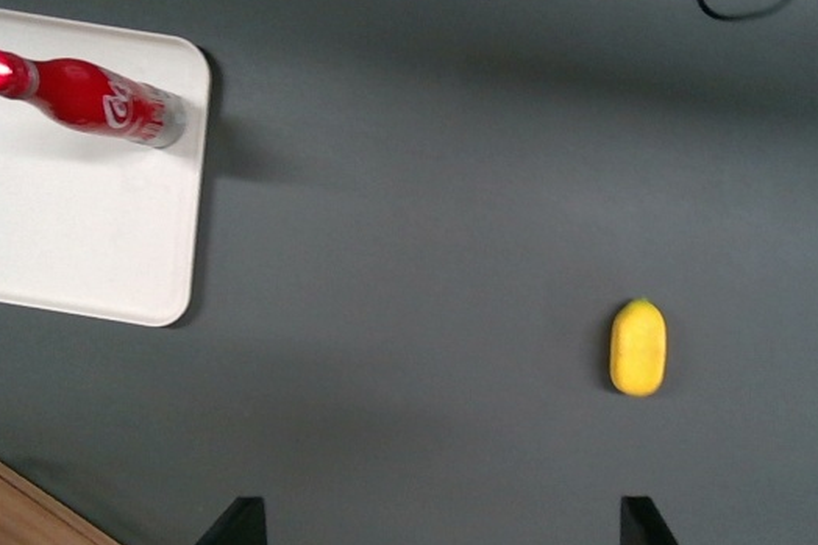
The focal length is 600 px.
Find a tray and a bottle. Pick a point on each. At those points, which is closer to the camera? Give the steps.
Tray: at (80, 219), depth ≈ 56.7 cm
Bottle: at (89, 99), depth ≈ 43.6 cm
Compare the depths: 43.6 < 56.7
Answer: bottle
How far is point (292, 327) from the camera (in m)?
0.577
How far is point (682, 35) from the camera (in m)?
0.531
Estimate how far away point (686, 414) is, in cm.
57.9
